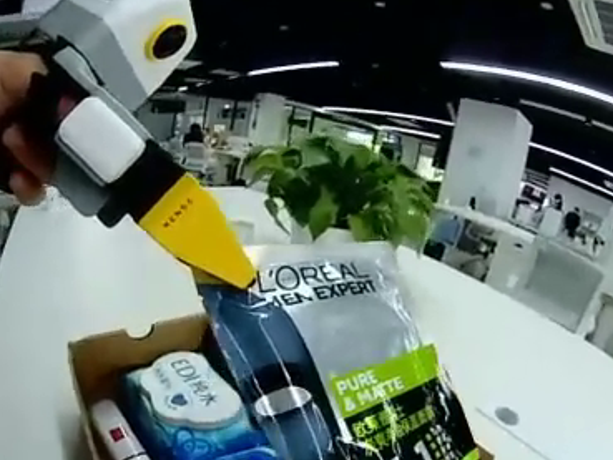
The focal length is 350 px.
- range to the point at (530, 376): 19.5 inches
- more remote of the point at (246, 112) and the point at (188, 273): The point at (246, 112)
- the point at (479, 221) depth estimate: 126.7 inches
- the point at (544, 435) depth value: 13.5 inches
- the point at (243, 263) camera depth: 5.1 inches
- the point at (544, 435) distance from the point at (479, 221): 126.5 inches
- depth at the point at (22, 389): 10.7 inches
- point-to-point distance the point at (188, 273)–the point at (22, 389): 16.3 inches
